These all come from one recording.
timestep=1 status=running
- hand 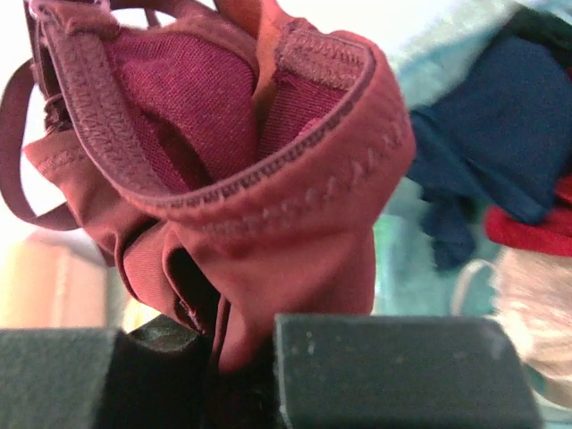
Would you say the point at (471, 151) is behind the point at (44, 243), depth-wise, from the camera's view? No.
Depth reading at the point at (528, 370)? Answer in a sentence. The picture puts the point at (528, 370) at a depth of 28.4cm.
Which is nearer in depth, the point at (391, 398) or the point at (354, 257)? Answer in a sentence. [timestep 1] The point at (391, 398) and the point at (354, 257) differ in depth, and the closer of them is the point at (391, 398).
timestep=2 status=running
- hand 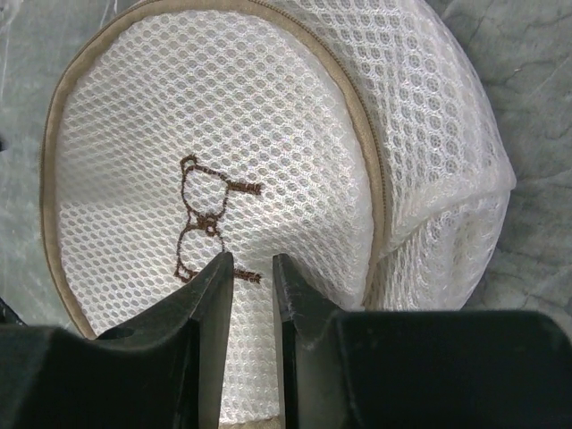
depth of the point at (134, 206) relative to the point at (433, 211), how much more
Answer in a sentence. Along the optical axis, the point at (134, 206) is offset behind the point at (433, 211) by 5.3cm.
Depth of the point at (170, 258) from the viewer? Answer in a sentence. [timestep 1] The point at (170, 258) is at a depth of 7.8cm.
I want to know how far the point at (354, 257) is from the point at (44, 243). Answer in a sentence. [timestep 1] The straight-line distance between the point at (354, 257) and the point at (44, 243) is 77.9cm.
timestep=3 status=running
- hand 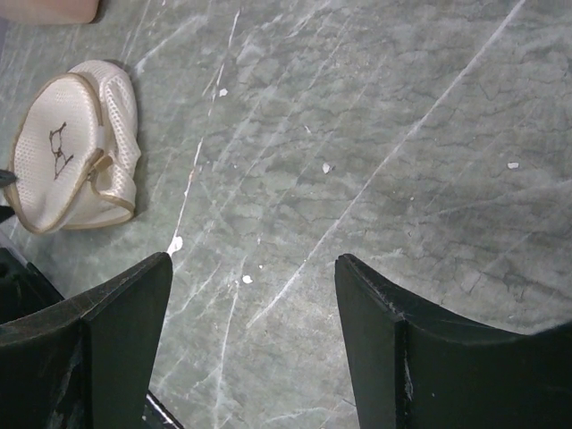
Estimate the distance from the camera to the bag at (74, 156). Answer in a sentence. Seen from the camera, the bag at (74, 156) lies at a depth of 35.7cm.
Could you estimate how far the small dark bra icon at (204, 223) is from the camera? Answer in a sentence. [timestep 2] The camera is separated from the small dark bra icon at (204, 223) by 15.6cm.
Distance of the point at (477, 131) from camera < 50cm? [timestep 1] Yes.
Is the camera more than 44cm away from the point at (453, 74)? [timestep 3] No.
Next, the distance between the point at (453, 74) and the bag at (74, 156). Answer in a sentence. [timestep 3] The actual distance between the point at (453, 74) and the bag at (74, 156) is close to 32.6cm.
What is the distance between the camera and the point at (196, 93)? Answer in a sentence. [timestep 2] From the look of it, the point at (196, 93) is 14.3cm from the camera.
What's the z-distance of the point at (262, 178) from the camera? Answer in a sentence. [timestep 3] The distance between the lens and the point at (262, 178) is 26.8cm.
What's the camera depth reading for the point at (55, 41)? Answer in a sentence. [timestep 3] The point at (55, 41) is at a depth of 47.0cm.
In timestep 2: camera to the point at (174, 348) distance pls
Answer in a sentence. From the look of it, the point at (174, 348) is 6.0cm from the camera.
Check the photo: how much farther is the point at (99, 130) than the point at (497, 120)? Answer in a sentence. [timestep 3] Compared with the point at (497, 120), the point at (99, 130) is farther from the lens by 15.2cm.
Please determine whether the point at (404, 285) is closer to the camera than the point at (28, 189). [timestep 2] Yes.
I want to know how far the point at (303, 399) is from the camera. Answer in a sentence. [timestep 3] The distance from the camera to the point at (303, 399) is 23.9cm.
